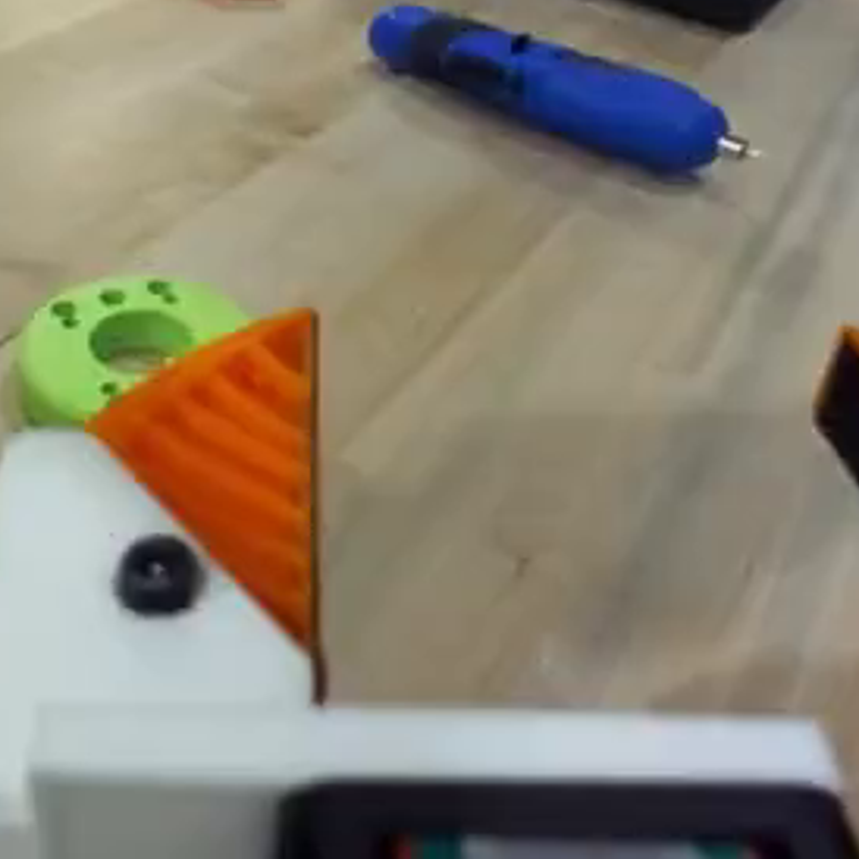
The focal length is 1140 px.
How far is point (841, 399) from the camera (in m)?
0.178
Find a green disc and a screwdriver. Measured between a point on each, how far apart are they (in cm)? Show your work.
Green disc: at (111, 327), depth ~ 42.7 cm
Screwdriver: at (628, 111), depth ~ 57.6 cm
Difference in the image plane ~ 25.9 cm
Depth difference = 57.6 - 42.7 = 14.9 cm
Total distance = sqrt(difference in the image plane**2 + depth difference**2) = sqrt(25.9**2 + 14.9**2) = 29.9 cm
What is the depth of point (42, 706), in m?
0.115
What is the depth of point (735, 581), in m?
0.374
